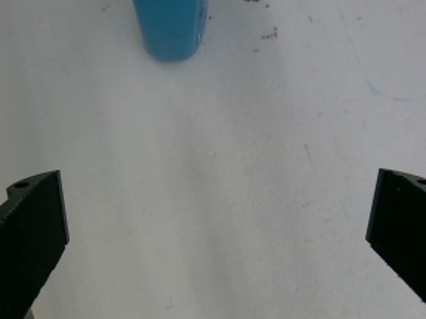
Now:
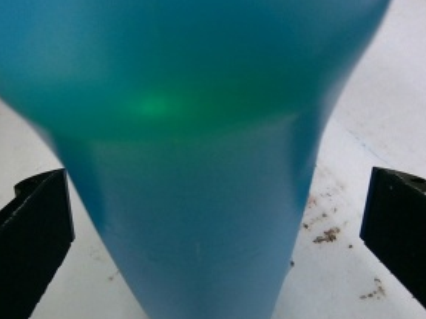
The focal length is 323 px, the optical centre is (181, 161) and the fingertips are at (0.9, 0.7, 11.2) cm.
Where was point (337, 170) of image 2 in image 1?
out of view
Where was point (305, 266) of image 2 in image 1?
[234, 15]
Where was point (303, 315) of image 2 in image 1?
[225, 43]
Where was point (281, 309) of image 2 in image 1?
[212, 38]
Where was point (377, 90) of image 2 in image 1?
out of view
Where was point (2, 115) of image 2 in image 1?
out of view
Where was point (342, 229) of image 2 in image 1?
out of view
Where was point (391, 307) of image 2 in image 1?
[277, 44]
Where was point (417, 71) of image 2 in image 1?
out of view
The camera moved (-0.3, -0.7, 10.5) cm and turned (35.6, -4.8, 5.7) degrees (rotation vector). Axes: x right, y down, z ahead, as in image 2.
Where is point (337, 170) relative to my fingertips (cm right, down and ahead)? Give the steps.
Same point in image 1: out of view, so can't triangulate
Estimated depth ≈ 20.1 cm
Right of the camera = (x − centre x) × depth ÷ focal length = (337 − 181) × 20.1 ÷ 323 = 9.7 cm
Down from the camera = (y − centre y) × depth ÷ focal length = (170 − 161) × 20.1 ÷ 323 = 0.6 cm
Offset = (right, down, depth) − fingertips = (9.7, 0.6, 20.1) − (0.9, 0.7, 11.2) = (8.8, -0.1, 8.9) cm
Would closing now pinch that exact spot? no
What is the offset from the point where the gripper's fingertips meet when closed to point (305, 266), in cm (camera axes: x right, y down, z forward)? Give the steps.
Same point in image 1: (234, 15)
Lens distortion: small
With the camera's turn undone = (234, 15) rotated by (-35.6, 4.8, -5.7) degrees = (254, 219)
Shift in x = 254 − 305 = -51 px
Pixels from centre = 254 − 181 = 73 px
Depth = (focal length × move right − pixels from centre × move ahead) ÷ shift = (323 × (-0.3) − 73 × 10.5) ÷ (-51) = (-96.9 − 766.5) ÷ (-51) = -863.4 ÷ (-51) = 16.9 cm
Right of the camera = (x − centre x) × depth ÷ focal length = (305 − 181) × 16.9 ÷ 323 = 6.5 cm
Down from the camera = (y − centre y) × depth ÷ focal length = (266 − 161) × 16.9 ÷ 323 = 5.5 cm
Offset = (right, down, depth) − fingertips = (6.5, 5.5, 16.9) − (0.9, 0.7, 11.2) = (5.6, 4.8, 5.7) cm
Would closing now pinch that exact spot? no
